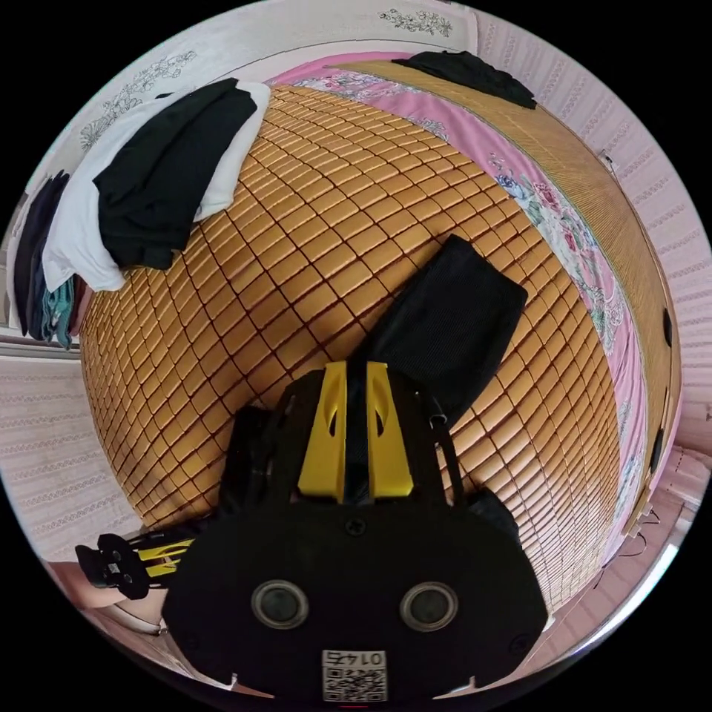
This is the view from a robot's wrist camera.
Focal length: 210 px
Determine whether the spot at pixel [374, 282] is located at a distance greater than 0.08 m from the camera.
Yes
